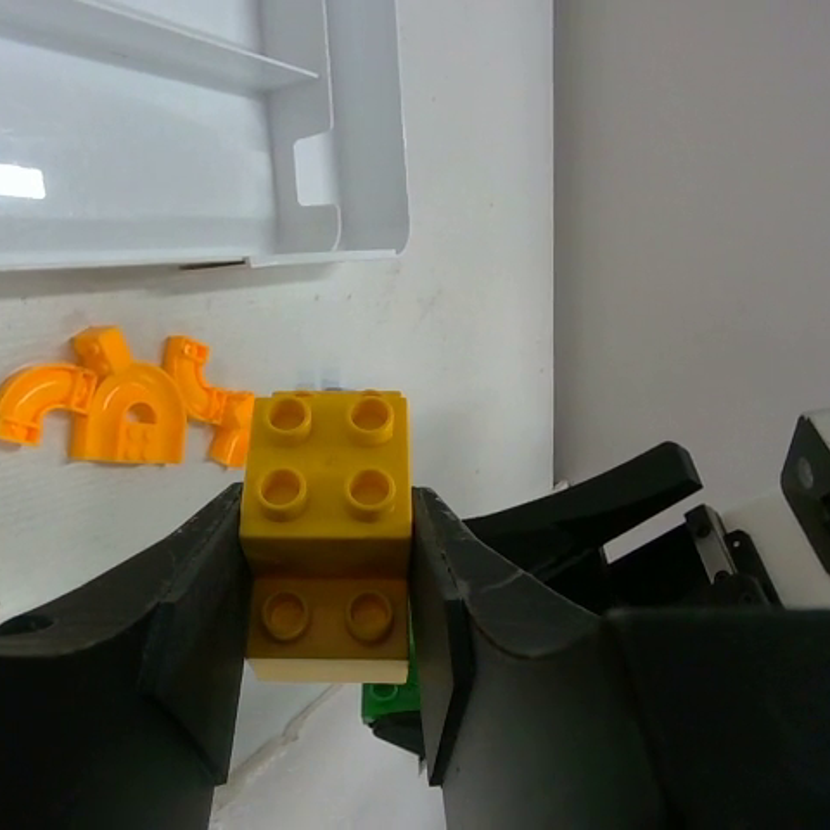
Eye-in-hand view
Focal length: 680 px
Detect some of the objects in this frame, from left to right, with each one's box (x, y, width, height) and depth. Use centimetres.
1. orange curved toy block: [69, 327, 118, 136]; 27.3 cm
2. orange curved toy block: [164, 337, 90, 130]; 28.6 cm

